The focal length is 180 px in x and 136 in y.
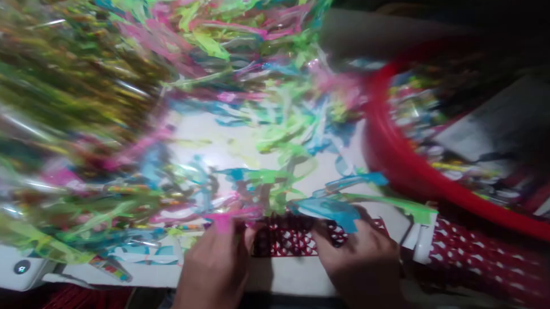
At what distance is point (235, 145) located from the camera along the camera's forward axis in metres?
0.322

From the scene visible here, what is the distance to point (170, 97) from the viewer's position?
344mm

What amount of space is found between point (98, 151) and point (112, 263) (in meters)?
0.207

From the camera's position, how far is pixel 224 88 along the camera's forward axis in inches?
14.37

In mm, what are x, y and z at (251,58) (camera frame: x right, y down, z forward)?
(-45, -234, 346)

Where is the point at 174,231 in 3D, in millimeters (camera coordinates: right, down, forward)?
(-125, 127, 199)

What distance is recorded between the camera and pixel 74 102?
0.726 ft

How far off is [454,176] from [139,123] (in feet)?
1.457

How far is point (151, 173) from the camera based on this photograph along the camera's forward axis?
9.13 inches

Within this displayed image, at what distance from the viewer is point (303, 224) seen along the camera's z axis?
0.870ft

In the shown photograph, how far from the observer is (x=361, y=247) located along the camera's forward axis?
173 millimetres

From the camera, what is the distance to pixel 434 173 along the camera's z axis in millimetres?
189

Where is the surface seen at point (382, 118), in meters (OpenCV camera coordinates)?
(0.117, -0.051, 0.221)

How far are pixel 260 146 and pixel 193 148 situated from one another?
12.3 cm

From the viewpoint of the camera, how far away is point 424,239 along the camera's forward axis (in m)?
0.200
